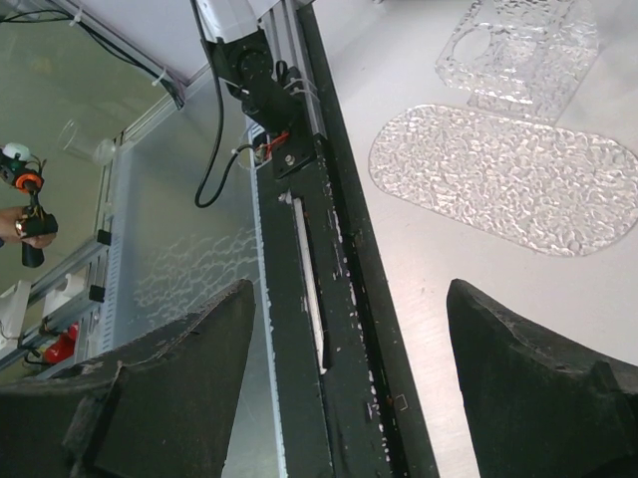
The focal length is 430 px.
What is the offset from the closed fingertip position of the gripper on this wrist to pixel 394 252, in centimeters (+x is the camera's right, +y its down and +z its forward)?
(6.9, -0.3, 30.5)

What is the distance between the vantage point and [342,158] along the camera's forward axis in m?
0.562

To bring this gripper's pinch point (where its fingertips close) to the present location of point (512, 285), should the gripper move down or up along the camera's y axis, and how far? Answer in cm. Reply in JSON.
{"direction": "down", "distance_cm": 2.4}

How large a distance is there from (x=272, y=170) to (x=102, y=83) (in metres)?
0.541

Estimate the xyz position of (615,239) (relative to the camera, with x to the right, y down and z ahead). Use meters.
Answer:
(0.238, 0.000, 0.324)

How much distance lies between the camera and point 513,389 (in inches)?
3.38

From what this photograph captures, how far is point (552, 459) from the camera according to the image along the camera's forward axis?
6.9cm

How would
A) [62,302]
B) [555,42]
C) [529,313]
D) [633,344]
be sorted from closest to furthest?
[633,344] → [529,313] → [555,42] → [62,302]

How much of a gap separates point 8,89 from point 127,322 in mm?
559

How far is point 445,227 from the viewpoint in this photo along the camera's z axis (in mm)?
426

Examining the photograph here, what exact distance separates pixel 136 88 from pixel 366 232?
70.2 cm

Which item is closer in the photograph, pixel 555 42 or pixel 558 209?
pixel 558 209

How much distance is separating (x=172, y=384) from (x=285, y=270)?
456 millimetres

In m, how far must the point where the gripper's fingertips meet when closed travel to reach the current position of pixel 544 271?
0.271

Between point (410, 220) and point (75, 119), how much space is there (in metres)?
0.859

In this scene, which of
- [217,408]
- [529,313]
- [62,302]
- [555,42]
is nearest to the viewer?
[217,408]

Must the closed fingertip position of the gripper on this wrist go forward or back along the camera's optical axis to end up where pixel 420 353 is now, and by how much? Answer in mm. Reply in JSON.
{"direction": "forward", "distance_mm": 247}

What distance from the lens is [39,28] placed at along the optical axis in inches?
32.17

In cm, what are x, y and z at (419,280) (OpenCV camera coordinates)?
(10.1, 4.1, 42.4)

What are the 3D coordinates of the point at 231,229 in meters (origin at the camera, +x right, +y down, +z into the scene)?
(-0.126, -0.014, 0.641)

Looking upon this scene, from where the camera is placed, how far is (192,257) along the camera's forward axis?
0.679 meters

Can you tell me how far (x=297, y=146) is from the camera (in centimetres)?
60.3

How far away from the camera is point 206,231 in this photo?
0.678 metres

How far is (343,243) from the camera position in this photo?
1.642 feet

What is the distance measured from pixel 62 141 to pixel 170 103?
28.8cm

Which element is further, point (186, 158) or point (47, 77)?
point (47, 77)

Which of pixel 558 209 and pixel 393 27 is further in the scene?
pixel 393 27
